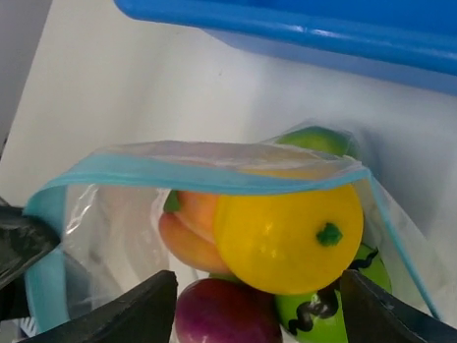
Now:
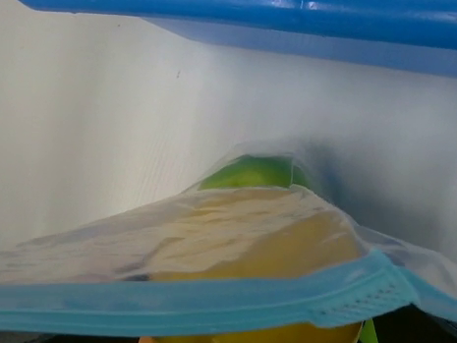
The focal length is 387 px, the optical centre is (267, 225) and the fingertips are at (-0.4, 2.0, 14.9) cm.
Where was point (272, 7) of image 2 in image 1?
[293, 31]
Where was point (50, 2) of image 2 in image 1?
[144, 15]
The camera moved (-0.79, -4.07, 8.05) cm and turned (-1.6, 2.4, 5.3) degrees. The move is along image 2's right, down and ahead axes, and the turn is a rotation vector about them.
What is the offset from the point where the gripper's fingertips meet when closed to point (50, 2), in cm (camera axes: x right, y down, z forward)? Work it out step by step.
In image 1: (144, 15)
Lens distortion: small
Corrected for the turn = (144, 15) rotated by (1.6, -2.4, -5.3) degrees = (104, 11)
Disparity in x = 104 − 50 = 54 px
Pixels from centre = 104 − 267 = -163 px
Depth = (focal length × move right − pixels from centre × move ahead) ÷ disparity = (387 × (-0.79) − (-163) × 8.05) ÷ 54 = (-305.73 − (-1312.15)) ÷ 54 = 1006.42 ÷ 54 = 18.6 cm
Right of the camera ≈ -10.6 cm
Down from the camera ≈ -10.9 cm
From the fingertips = (right, down, depth) − fingertips = (-10.6, -10.9, 18.6) − (-0.4, 2.0, 14.9) = (-10.2, -12.9, 3.7) cm
Between the fingers? no
